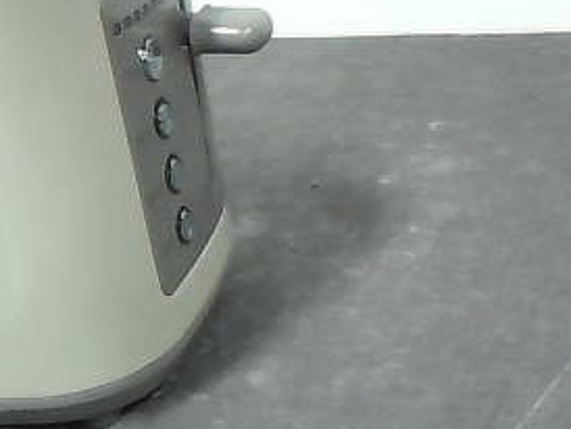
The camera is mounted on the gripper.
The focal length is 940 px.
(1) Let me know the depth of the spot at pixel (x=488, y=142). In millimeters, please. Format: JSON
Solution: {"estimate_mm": 559}
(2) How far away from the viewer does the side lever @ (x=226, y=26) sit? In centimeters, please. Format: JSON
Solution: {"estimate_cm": 35.7}
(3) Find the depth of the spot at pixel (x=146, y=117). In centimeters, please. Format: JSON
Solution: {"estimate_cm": 33.0}
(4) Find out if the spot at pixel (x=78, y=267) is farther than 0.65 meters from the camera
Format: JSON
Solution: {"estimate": false}
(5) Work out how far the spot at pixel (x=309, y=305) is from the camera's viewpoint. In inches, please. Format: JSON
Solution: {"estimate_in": 16.4}
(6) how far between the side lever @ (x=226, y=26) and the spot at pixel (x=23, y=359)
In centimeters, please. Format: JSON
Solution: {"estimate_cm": 13.9}
